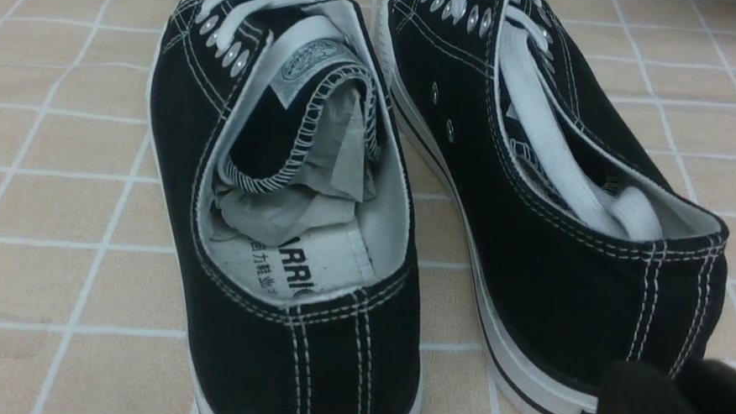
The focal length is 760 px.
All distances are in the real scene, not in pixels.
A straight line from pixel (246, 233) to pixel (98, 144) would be 12.2 centimeters long.
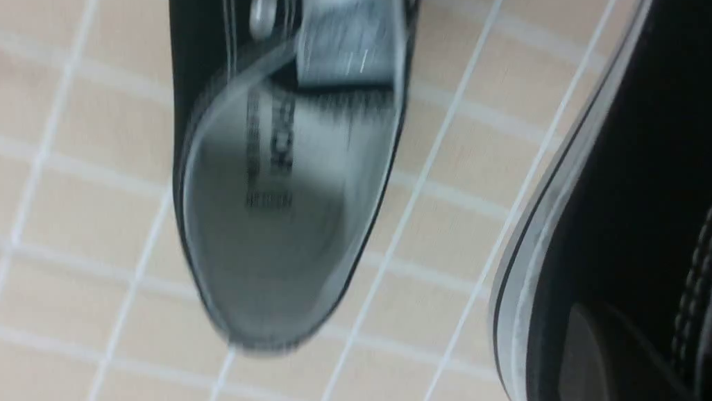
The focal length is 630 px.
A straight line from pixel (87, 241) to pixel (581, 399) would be 20.9 centimeters long.
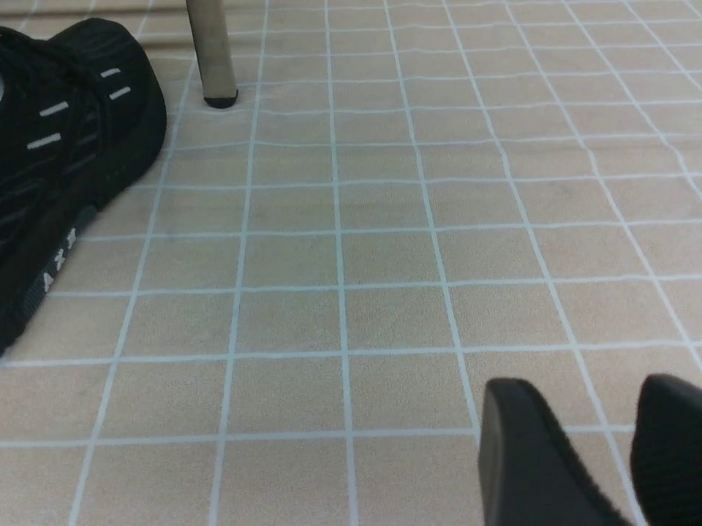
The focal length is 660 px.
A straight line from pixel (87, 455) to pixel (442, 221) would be 22.2 centimeters long.
